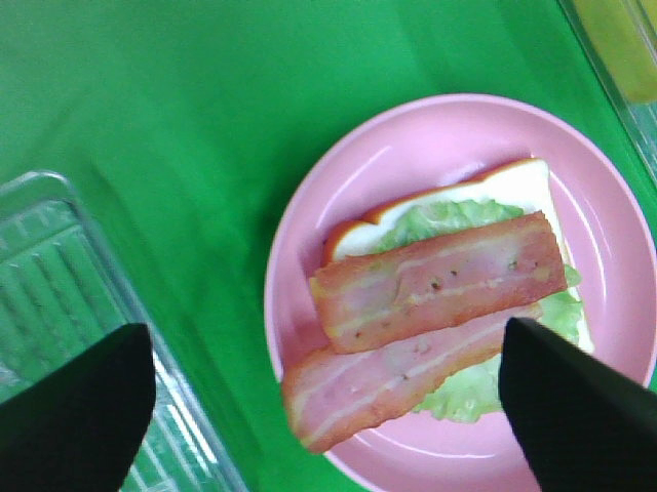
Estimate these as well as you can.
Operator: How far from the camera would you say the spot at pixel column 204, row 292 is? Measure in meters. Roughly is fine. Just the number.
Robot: 0.26
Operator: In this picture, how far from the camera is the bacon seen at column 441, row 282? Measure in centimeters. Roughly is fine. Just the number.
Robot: 25
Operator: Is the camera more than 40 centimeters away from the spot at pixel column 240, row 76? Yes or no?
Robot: no
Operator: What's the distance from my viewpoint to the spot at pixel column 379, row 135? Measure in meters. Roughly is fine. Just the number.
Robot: 0.25
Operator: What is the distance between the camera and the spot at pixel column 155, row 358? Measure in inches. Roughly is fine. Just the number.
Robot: 10
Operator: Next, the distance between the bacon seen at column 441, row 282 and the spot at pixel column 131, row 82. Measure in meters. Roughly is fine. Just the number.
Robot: 0.18
